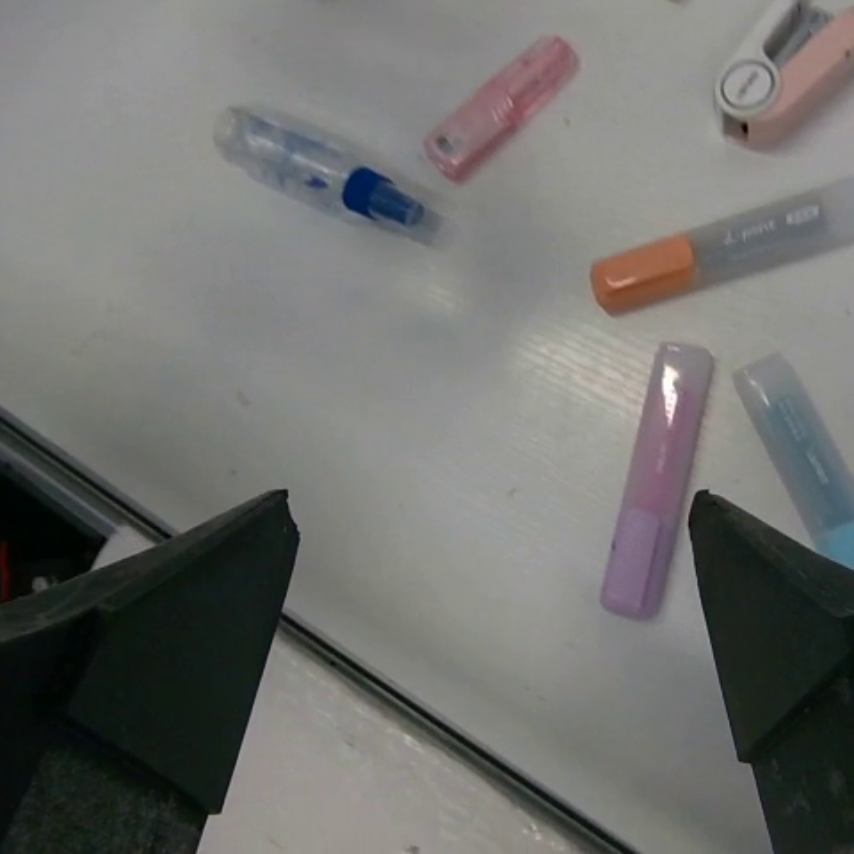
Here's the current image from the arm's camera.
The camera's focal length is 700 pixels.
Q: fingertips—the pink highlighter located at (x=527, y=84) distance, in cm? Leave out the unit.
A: 26.0
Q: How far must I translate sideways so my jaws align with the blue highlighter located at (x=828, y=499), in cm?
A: right: 12.5
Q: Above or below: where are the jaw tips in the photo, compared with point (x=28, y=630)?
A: above
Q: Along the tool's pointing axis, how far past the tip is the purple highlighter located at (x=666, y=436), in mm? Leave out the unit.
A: 102
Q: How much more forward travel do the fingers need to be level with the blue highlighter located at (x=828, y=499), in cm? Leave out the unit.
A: 6.9
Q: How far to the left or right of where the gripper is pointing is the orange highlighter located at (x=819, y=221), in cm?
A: right: 12.7
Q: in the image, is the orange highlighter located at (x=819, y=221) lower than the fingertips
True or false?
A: false
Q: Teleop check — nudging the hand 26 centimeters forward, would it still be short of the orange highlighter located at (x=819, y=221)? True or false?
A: false
